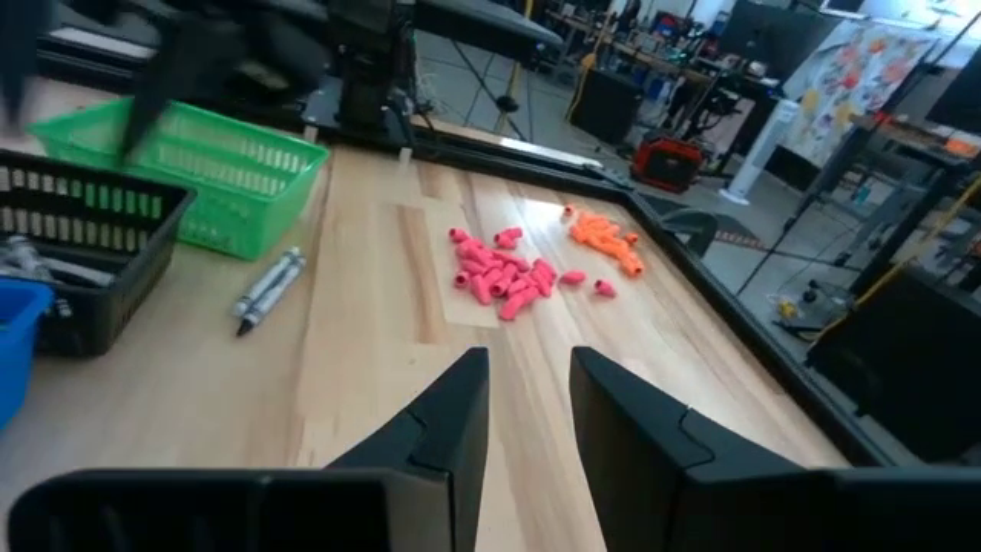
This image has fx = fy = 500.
Query: Which is closer to the hand's fingertips, the grey crayon near x=270, y=298 or the green tray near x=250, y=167? Use a full sentence.
Result: Looking at the grey crayon near x=270, y=298 and the green tray, the one closer to the robot's fingers is the grey crayon.
